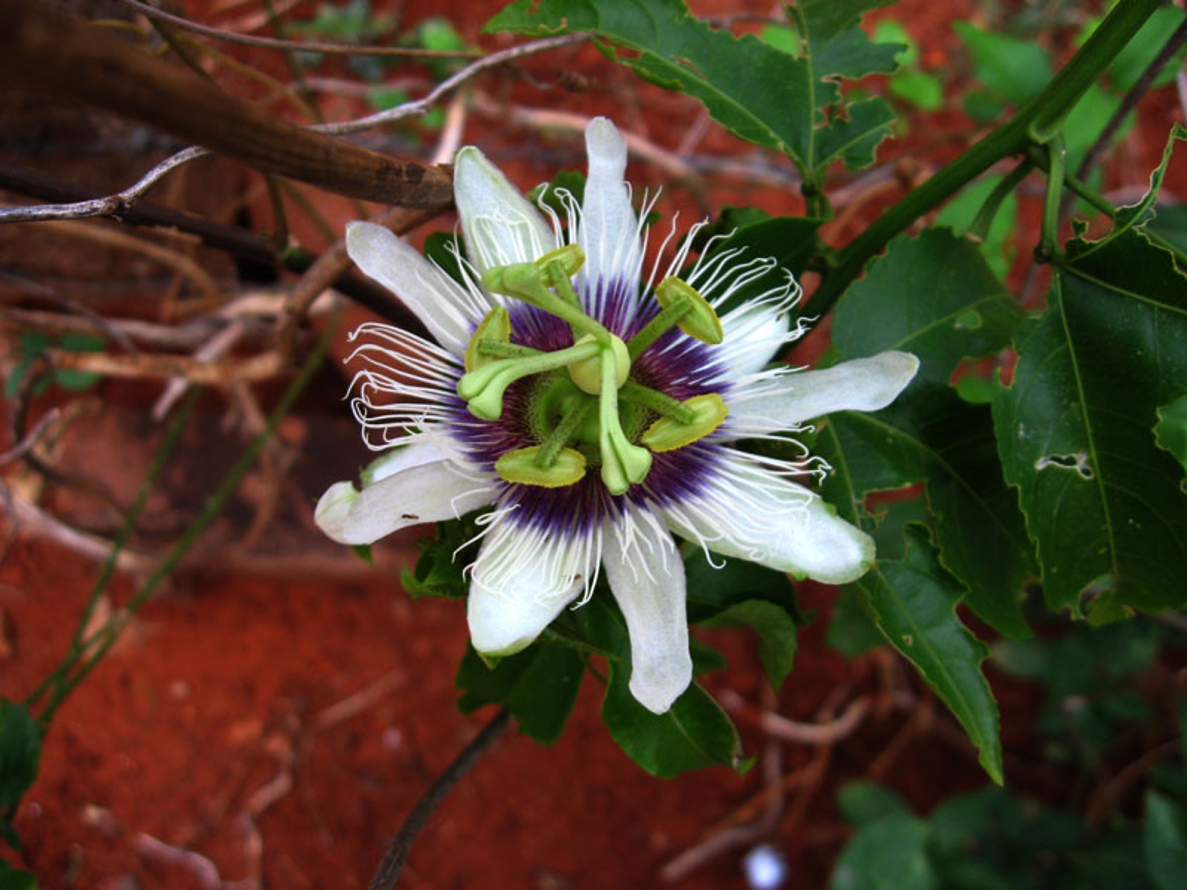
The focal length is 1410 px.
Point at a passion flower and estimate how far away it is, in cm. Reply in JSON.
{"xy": [592, 413], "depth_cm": 16.3}
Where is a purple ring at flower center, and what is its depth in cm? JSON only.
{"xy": [650, 371], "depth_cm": 17.4}
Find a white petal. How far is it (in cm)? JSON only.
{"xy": [772, 524], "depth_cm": 16.0}
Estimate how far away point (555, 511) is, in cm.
16.6
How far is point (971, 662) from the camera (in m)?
0.16
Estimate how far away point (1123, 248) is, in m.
0.16
